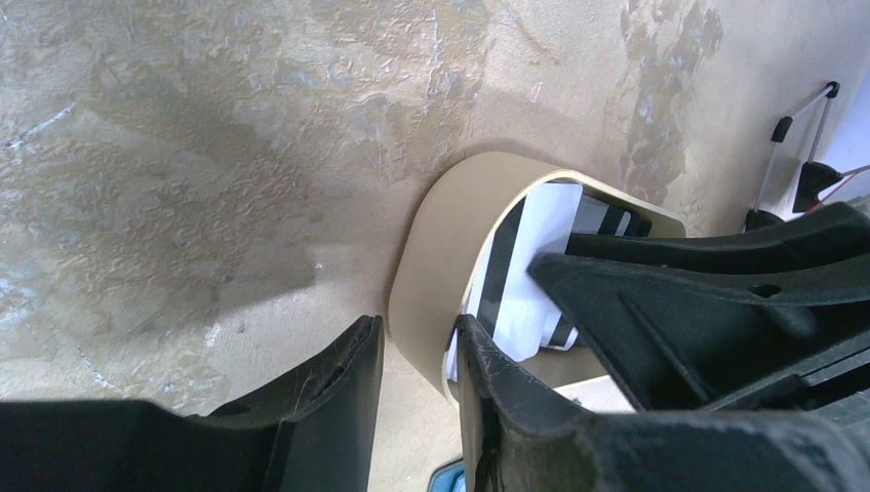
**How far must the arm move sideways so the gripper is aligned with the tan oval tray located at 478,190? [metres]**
right: 0.021 metres

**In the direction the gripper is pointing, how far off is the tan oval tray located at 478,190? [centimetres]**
3.9 centimetres

